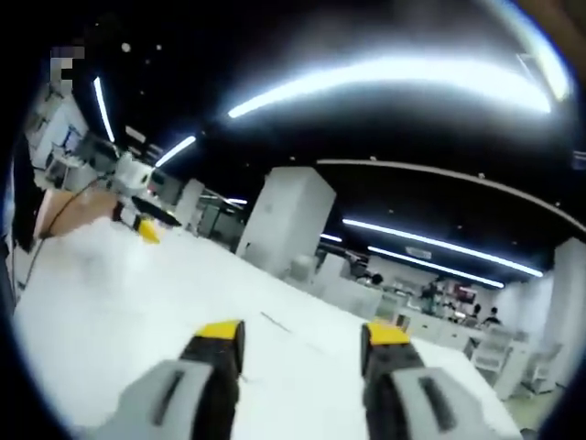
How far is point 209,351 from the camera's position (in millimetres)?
68

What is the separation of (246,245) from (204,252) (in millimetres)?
2700

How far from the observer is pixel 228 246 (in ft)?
15.039

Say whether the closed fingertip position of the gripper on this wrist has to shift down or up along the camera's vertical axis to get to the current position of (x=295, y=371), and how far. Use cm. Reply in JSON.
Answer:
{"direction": "down", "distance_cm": 17.0}

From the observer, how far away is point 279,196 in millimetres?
3691

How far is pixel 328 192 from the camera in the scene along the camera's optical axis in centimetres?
409.1

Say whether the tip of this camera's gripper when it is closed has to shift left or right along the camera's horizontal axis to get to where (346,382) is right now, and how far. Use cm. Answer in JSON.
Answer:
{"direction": "right", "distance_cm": 7.0}

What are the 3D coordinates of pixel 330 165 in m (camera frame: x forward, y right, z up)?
(3.370, 0.553, 1.268)

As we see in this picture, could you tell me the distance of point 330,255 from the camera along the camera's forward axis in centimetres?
289.8

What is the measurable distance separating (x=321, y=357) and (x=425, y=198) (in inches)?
145.52

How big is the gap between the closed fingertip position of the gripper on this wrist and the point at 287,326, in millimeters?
385

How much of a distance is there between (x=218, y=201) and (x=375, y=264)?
4.569m

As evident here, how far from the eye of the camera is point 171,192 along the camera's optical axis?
470.0 cm

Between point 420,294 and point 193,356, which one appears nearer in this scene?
point 193,356

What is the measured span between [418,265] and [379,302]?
394.4 cm

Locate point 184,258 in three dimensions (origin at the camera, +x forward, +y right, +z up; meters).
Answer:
(0.679, -0.471, -0.097)

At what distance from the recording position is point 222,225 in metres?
4.822

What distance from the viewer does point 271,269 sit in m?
3.228

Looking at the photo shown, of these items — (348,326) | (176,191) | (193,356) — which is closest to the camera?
(193,356)

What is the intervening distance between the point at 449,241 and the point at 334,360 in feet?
16.070

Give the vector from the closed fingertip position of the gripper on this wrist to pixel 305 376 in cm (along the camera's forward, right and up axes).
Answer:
(12.4, -0.3, -17.6)

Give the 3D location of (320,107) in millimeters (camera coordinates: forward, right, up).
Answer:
(2103, 270, 1645)

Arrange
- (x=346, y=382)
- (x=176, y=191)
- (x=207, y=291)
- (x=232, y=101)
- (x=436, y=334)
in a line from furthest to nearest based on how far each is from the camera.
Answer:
(x=176, y=191) > (x=232, y=101) > (x=436, y=334) > (x=207, y=291) > (x=346, y=382)

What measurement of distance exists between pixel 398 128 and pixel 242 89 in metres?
2.152

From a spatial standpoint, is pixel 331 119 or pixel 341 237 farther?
pixel 341 237

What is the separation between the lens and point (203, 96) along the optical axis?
2183mm

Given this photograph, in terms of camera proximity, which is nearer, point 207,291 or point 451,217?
point 207,291
